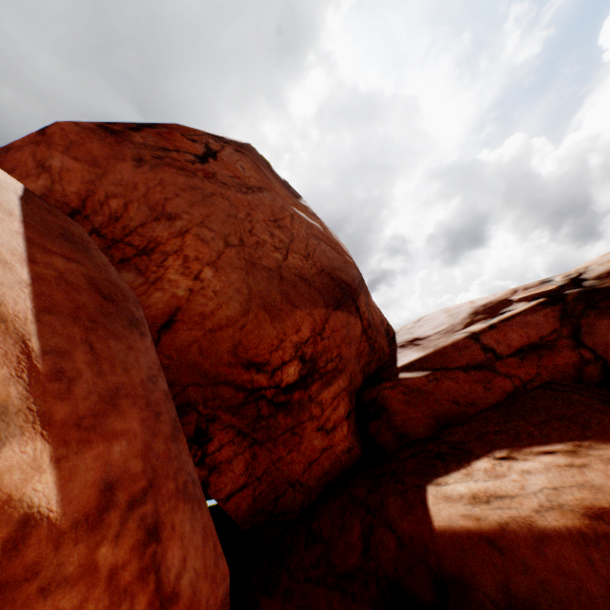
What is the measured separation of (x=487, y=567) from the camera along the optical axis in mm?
4828

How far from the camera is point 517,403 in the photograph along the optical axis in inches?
312

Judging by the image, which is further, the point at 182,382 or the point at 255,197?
the point at 255,197

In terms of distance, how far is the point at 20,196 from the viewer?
9.26ft

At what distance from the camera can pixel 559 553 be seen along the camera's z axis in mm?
4684

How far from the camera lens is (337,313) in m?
8.57

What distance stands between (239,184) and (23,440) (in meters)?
8.51

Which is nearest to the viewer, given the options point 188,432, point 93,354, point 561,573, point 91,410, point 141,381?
point 91,410

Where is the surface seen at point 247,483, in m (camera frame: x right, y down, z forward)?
(-1.32, 4.09, 6.98)

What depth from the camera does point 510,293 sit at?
11.7m

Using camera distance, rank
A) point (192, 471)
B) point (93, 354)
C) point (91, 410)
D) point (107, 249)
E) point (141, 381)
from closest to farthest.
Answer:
point (91, 410) < point (93, 354) < point (141, 381) < point (192, 471) < point (107, 249)

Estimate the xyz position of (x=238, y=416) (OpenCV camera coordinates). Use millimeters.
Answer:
(-1513, 2557, 6965)

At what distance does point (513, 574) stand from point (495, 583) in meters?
0.32

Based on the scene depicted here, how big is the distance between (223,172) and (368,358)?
7349 millimetres

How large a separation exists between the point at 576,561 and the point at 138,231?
924 cm

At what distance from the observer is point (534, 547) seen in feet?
15.8

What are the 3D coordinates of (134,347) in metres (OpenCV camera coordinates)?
(-1.90, 0.47, 3.40)

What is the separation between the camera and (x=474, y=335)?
9844 millimetres

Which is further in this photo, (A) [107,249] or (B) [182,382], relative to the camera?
(B) [182,382]

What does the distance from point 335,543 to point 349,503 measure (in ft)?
2.79

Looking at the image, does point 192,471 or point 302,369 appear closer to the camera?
point 192,471

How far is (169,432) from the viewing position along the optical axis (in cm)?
335

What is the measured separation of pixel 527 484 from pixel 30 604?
23.5ft
